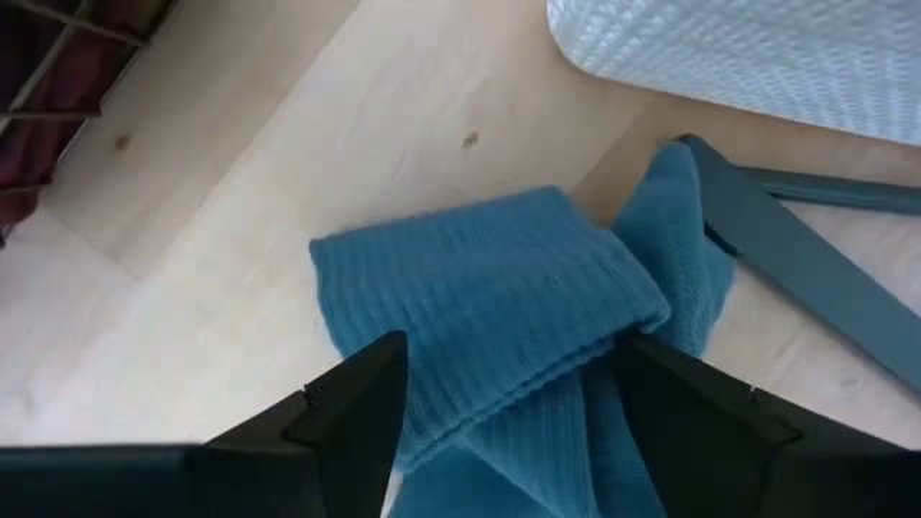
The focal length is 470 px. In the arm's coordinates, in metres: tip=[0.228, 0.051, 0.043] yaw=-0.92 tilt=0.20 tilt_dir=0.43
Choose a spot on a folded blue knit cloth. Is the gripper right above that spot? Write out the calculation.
Folded blue knit cloth: pixel (495, 311)
Spot straight below the gripper: (506, 344)
Error right in the image ~ -0.002 m
Error up in the image ~ 0.005 m
Image right, in the arm's axes = (cos(yaw), sin(yaw)) = (cos(-0.92), sin(-0.92)) = (0.606, -0.796)
Image up, in the arm's axes = (-sin(yaw), cos(yaw)) = (0.796, 0.606)
Move = error right * image right + error up * image up = -0.002 * (0.606, -0.796) + 0.005 * (0.796, 0.606) = (0.003, 0.005) m
New position = tip + move = (0.228, 0.051) + (0.003, 0.005) = (0.231, 0.056) m
Length of the move = sqrt(0.003**2 + 0.005**2) = 0.006 m
Lined up (within 0.02 m)? 0.006 < 0.02, so yes
